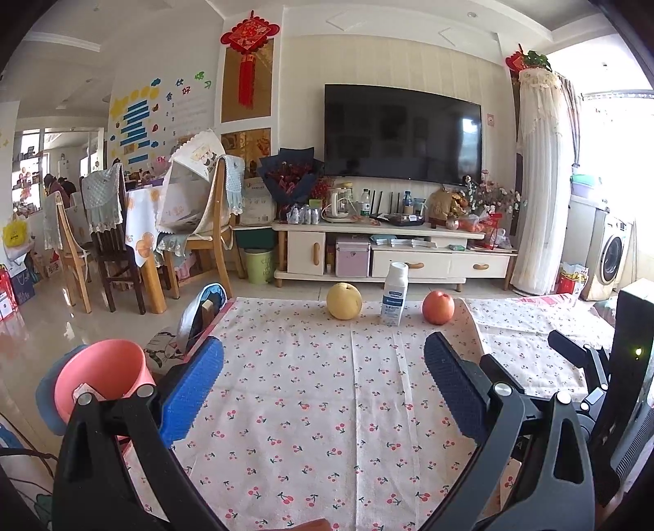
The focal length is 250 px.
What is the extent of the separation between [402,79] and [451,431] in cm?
205.1

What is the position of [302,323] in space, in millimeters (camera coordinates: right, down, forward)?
(-46, 126, 543)

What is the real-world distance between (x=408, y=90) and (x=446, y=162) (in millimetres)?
610

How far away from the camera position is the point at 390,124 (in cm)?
152.3

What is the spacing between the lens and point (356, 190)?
174.2cm

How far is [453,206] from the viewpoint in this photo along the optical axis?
1.616 meters

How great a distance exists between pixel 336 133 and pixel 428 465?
5.908ft

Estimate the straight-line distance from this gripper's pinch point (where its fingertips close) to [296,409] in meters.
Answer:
0.261

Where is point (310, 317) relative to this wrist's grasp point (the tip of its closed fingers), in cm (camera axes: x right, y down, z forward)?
(-3.0, 8.2, 44.0)

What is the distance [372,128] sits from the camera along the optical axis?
154.6 centimetres

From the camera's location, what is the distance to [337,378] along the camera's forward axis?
386 millimetres

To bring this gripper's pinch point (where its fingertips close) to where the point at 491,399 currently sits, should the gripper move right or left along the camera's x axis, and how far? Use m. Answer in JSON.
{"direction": "right", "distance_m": 0.056}

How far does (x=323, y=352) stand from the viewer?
0.451 m

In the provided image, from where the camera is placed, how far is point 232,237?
1689 mm

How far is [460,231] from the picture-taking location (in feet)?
5.006

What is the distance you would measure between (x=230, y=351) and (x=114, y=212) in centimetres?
117.6

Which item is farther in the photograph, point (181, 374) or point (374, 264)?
point (374, 264)

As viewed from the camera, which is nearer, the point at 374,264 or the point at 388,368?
the point at 388,368

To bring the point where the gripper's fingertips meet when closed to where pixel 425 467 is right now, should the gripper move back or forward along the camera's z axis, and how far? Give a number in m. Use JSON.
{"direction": "forward", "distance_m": 0.086}

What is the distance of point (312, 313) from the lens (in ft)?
1.915

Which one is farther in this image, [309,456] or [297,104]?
[297,104]

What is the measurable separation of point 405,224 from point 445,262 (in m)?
0.381

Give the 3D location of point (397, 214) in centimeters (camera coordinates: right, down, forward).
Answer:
(53.7, -37.8, 171.7)

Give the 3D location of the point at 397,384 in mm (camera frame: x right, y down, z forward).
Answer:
(122, 193, 365)

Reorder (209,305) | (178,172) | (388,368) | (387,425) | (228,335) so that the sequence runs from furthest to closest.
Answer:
(178,172)
(209,305)
(228,335)
(388,368)
(387,425)

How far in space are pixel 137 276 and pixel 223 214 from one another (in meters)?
0.695

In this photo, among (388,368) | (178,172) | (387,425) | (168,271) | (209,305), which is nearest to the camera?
(387,425)
